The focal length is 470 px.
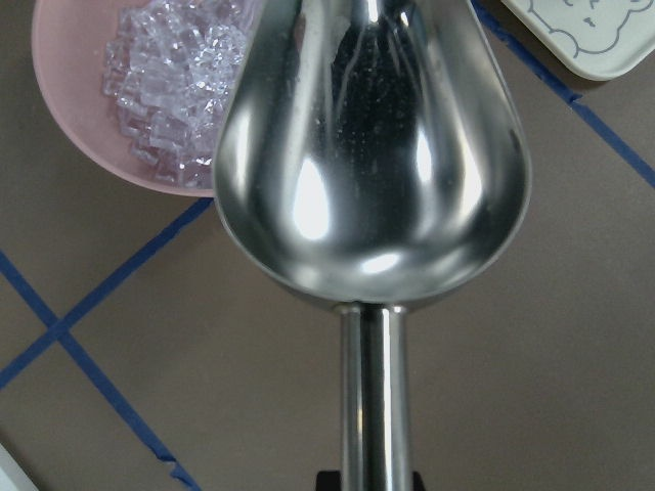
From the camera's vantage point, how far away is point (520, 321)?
34.3 cm

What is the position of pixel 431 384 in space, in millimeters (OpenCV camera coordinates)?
(73, 100, 338)

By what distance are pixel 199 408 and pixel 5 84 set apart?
289 mm

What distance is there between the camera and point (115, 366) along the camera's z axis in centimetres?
34.0

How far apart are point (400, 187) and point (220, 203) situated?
2.54 inches

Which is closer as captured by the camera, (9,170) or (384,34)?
(384,34)

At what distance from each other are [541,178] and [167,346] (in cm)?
30.3

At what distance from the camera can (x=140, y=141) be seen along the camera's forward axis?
1.003 ft

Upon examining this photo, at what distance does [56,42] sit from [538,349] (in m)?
0.377

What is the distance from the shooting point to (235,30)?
0.304 m

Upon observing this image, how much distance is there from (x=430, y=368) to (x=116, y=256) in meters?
0.244

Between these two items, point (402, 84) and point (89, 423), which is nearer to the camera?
point (402, 84)

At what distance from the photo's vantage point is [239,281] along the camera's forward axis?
347mm

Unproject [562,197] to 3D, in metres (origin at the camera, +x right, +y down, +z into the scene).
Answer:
(0.174, -0.034, 0.353)

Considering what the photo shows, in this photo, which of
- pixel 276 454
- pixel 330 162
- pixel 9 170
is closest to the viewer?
pixel 330 162

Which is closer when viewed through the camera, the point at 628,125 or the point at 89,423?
the point at 89,423

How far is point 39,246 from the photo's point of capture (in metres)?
0.350

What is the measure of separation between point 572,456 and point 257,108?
322 mm

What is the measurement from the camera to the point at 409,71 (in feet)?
0.578

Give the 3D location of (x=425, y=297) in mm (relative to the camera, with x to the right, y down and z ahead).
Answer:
(27, 15, 130)

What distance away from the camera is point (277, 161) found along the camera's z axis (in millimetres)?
172

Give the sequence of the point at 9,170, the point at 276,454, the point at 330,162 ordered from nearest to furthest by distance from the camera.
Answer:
the point at 330,162 < the point at 276,454 < the point at 9,170

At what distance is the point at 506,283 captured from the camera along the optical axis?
1.136 feet
